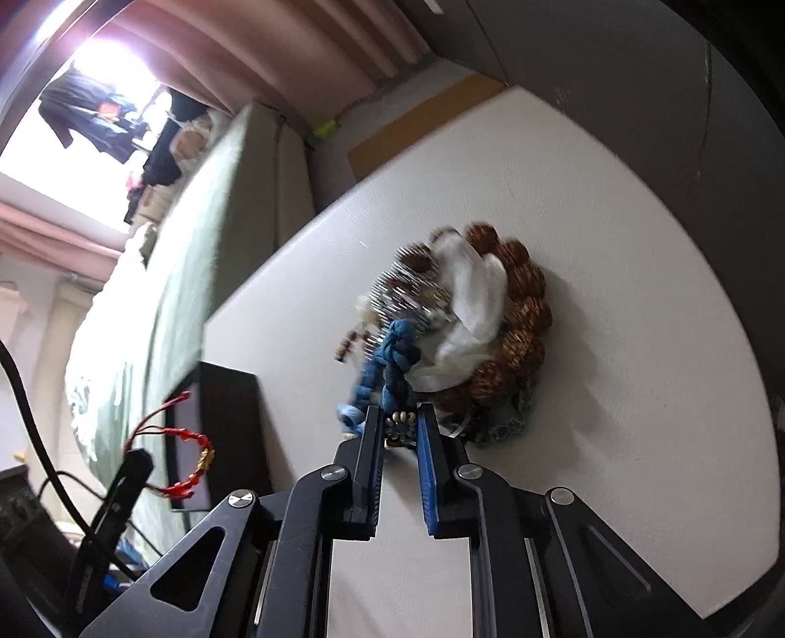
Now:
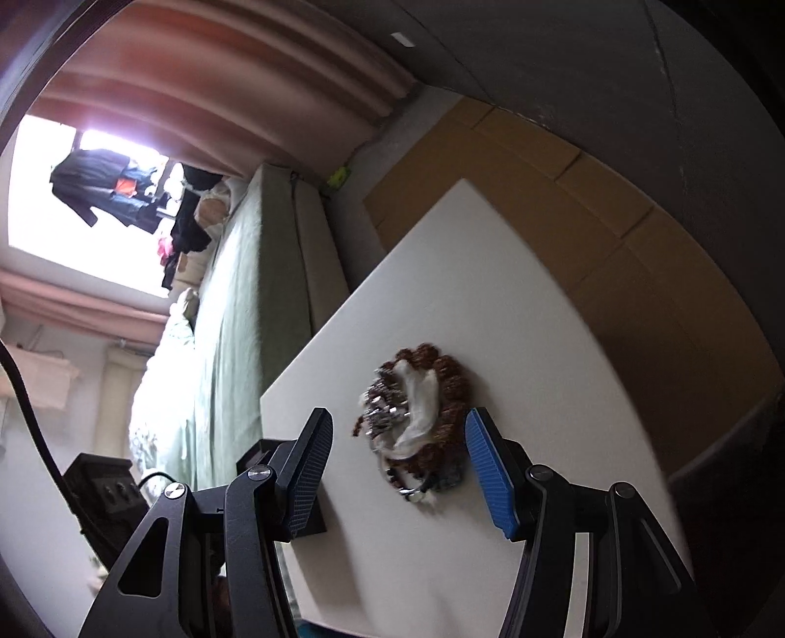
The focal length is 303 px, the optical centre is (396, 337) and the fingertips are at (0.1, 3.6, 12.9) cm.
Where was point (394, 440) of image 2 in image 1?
[429, 355]
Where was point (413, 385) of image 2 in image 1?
[467, 271]
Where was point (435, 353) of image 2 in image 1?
[494, 236]
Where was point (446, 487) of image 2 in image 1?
[499, 438]
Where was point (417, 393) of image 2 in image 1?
[473, 282]
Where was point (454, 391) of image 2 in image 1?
[530, 283]
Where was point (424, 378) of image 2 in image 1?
[485, 262]
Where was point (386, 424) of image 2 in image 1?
[415, 331]
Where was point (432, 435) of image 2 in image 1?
[497, 347]
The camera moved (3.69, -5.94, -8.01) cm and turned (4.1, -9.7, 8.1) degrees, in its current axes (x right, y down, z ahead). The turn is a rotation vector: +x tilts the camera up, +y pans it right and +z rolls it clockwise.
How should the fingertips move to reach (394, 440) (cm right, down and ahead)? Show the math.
Match in image 1: (429, 355)
Lens distortion: small
Without the rotation = (429, 355) rotated by (-4.1, 9.7, -8.1) degrees = (487, 369)
Parallax in x = 487 - 394 = 93 px
Pixels from centre = 487 - 396 = 91 px
Depth = (focal length × move right - pixels from centre × move ahead) / parallax = (303 × 3.69 - 91 × (-8.01)) / 93 = (1118.07 - (-728.91)) / 93 = 1846.98 / 93 = 19.9 cm
Right of the camera ≈ -0.1 cm
Down from the camera ≈ 7.1 cm
Offset = (right, down, depth) - fingertips = (-0.1, 7.1, 19.9) - (0.1, 3.6, 12.9) = (-0.2, 3.5, 7.0) cm
Would the fingertips close on that exact spot? no
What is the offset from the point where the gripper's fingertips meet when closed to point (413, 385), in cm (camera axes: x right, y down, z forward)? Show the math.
Match in image 1: (467, 271)
Lens distortion: small
Without the rotation = (467, 271) rotated by (-4.1, 9.7, -8.1) degrees = (513, 277)
Parallax in y = 277 - 385 = -108 px
Pixels from centre = 277 - 337 = -60 px
Depth = (focal length × move down - pixels from centre × move ahead) / parallax = (303 × (-5.94) - (-60) × (-8.01)) / (-108) = (-1799.82 - 480.6) / (-108) = -2280.42 / (-108) = 21.1 cm
Right of the camera = (x - centre x) × depth / focal length = (413 - 396) × 21.1 / 303 = 1.2 cm
Down from the camera = (y - centre y) × depth / focal length = (385 - 337) × 21.1 / 303 = 3.3 cm
Offset = (right, down, depth) - fingertips = (1.2, 3.3, 21.1) - (0.1, 3.6, 12.9) = (1.1, -0.3, 8.2) cm
Would the fingertips close on that exact spot? no
